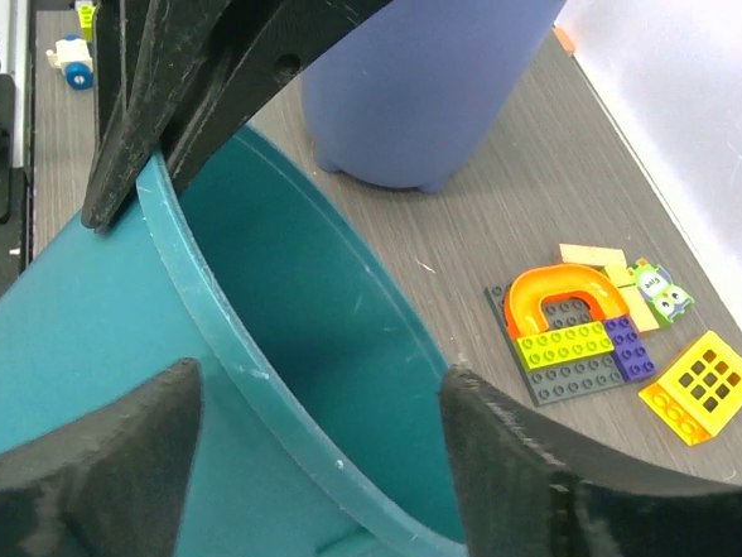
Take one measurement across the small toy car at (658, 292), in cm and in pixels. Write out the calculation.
True size ≈ 6.8 cm
Endpoints: (633, 265), (680, 315)
Size in the image = sqrt((680 - 633)^2 + (315 - 265)^2) = 69 px
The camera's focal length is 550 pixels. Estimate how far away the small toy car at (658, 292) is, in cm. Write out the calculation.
Depth = focal length * true size / size in the image = 550 * 6.8 / 69 = 54.2 cm
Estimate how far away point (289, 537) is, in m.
0.174
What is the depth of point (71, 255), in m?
0.187
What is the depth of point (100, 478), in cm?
8.3
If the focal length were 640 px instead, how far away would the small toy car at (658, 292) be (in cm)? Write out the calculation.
Depth = focal length * true size / size in the image = 640 * 6.8 / 69 = 63.1 cm
